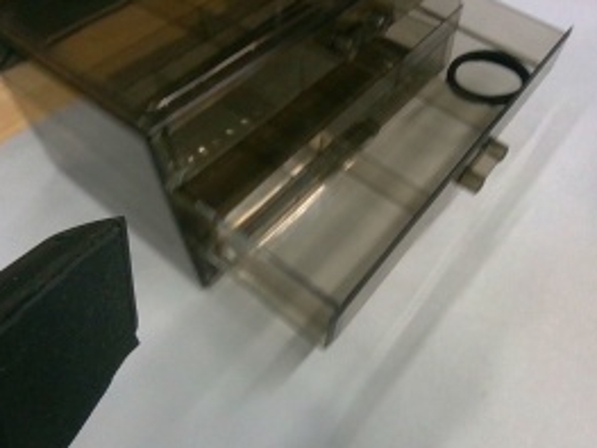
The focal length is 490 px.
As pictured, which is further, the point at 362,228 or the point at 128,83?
the point at 362,228

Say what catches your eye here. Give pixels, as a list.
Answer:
- black ring (489, 73)

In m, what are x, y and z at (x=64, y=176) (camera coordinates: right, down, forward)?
(-0.138, -0.028, 0.299)

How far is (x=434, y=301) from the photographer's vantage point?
0.24 meters

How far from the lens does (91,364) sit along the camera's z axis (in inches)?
3.13

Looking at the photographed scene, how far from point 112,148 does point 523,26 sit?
0.786ft

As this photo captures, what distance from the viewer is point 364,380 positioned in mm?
220

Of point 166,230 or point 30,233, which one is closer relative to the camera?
point 166,230

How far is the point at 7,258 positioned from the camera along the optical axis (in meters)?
0.27

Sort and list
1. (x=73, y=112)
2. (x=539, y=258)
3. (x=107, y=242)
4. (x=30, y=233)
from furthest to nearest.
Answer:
1. (x=30, y=233)
2. (x=539, y=258)
3. (x=73, y=112)
4. (x=107, y=242)

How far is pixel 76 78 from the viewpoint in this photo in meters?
0.19

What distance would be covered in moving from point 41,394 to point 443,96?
309 mm

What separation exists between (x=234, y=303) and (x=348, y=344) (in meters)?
0.06

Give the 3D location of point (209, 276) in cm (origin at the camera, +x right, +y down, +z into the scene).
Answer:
(-4.3, 2.6, 24.7)

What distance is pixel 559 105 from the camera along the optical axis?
31.8 centimetres

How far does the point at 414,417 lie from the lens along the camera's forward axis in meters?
0.21

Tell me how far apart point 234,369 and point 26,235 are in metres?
0.14

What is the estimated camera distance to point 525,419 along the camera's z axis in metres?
0.21
